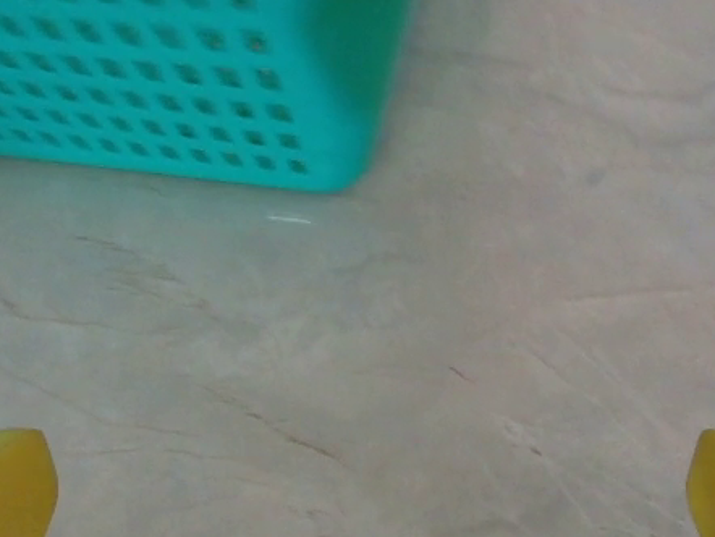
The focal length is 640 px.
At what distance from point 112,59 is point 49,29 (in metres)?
0.02

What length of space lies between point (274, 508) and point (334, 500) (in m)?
0.01

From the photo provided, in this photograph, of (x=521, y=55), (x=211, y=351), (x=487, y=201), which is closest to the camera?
(x=211, y=351)

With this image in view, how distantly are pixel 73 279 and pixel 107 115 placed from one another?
5.2 cm

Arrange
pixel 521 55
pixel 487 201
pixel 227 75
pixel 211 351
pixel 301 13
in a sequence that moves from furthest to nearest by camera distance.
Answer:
pixel 521 55, pixel 487 201, pixel 211 351, pixel 227 75, pixel 301 13

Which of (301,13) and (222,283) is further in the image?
(222,283)

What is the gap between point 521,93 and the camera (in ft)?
0.78

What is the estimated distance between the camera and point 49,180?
0.22 meters

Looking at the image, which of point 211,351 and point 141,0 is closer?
point 141,0

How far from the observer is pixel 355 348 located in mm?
178

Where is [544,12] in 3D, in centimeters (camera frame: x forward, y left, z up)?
(26.9, -8.2, 11.2)

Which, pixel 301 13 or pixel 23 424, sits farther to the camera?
pixel 23 424

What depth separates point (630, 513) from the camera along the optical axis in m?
0.15

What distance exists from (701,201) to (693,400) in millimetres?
72

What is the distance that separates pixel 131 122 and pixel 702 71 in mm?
212

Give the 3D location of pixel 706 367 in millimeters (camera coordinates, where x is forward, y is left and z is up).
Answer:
(168, -93, -26)

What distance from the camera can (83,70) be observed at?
0.17m

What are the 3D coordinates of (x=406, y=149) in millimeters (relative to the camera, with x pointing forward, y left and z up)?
(222, -17, 42)

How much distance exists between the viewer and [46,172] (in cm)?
22.6

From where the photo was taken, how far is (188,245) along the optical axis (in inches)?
7.97

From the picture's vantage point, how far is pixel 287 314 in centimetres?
18.6

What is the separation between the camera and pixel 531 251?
19.4 centimetres

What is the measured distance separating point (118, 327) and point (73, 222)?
0.05 m
